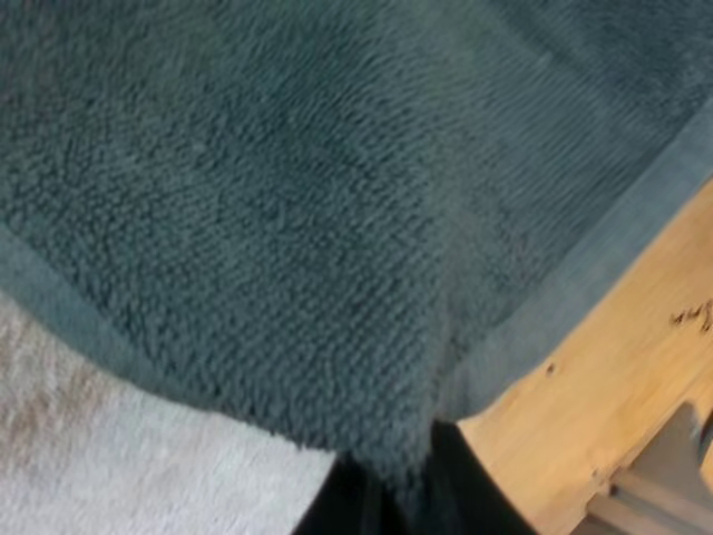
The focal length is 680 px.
Prompt: In terms of depth, which comes first from the camera: pixel (686,467) or pixel (280,93)?
Response: pixel (280,93)

Prompt: Say the depth of pixel (142,124). Measure in cm.
Response: 11.7

Prompt: 10 centimeters — is pixel (497,411) closer than that to the camera?
Response: No.

Prompt: How far away does pixel (198,89) sit from the point where this was shot, in cm?
Response: 12.2

Prompt: Checking: how far is pixel (689,390) from my camera right now, in cm?
Response: 34.7

Prompt: Estimate depth: pixel (137,104). Measure in cm.
Response: 11.8

Prompt: In three-dimensional space, how far apart are pixel (280,93) and pixel (497,411), in cm?
Response: 18.7

